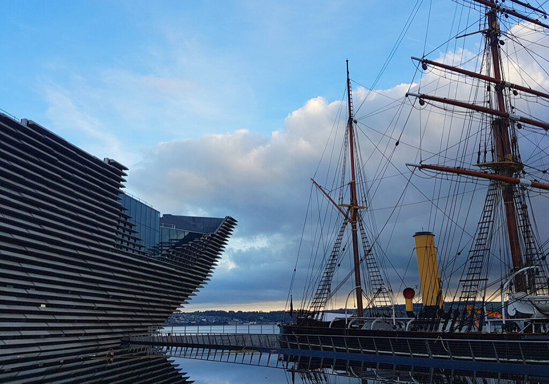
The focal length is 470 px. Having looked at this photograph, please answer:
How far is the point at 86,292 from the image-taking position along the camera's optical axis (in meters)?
34.8

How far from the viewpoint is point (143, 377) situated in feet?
79.9

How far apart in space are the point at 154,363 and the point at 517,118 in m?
29.1

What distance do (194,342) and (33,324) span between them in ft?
40.8

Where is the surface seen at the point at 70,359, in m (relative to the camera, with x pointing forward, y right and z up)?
(32.25, -14.10, -11.54)

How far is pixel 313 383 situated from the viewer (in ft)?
68.4

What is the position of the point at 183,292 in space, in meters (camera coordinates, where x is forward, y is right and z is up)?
(47.88, -9.32, -10.31)

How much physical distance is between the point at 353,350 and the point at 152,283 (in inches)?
936

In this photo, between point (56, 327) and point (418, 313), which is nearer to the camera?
point (418, 313)

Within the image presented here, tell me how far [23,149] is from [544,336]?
28.8 meters

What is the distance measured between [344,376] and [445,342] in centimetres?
505

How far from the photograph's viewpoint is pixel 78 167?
3388cm

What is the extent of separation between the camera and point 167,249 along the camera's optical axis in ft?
162

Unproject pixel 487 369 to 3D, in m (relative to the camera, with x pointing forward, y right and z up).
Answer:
(16.83, 7.67, -6.41)

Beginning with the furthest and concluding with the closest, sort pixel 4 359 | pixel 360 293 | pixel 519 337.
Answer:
1. pixel 360 293
2. pixel 4 359
3. pixel 519 337

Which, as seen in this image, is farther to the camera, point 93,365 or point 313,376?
point 93,365

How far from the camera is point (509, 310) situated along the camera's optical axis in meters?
21.4

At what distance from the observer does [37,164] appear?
30000 mm

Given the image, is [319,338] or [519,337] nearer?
[519,337]

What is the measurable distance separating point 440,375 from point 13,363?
81.0ft

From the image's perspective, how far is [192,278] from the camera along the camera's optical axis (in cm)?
4866

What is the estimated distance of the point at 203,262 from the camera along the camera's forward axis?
50.8 m

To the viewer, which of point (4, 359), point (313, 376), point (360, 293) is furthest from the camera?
point (360, 293)
